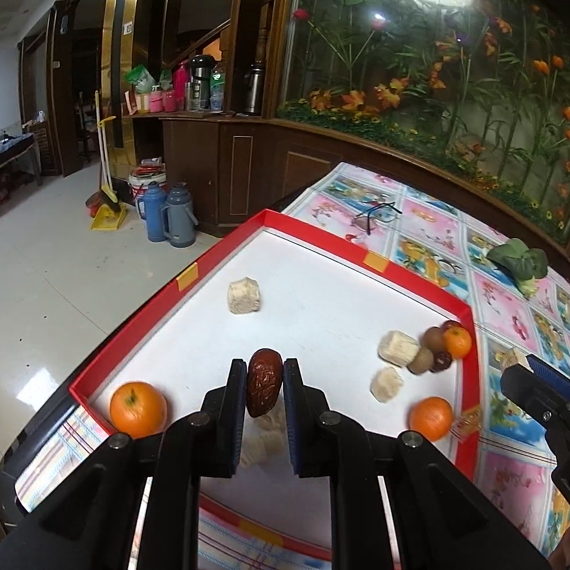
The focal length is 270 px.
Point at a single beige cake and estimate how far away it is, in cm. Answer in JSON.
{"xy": [244, 296], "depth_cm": 20.3}
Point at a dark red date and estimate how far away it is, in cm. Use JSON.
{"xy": [264, 386], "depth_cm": 11.5}
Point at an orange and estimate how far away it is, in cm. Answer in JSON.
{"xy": [137, 409], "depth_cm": 12.4}
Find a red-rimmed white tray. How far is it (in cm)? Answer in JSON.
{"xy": [416, 287], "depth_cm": 25.4}
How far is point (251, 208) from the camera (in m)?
1.515
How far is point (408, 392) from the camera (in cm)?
18.2
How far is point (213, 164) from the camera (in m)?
1.280
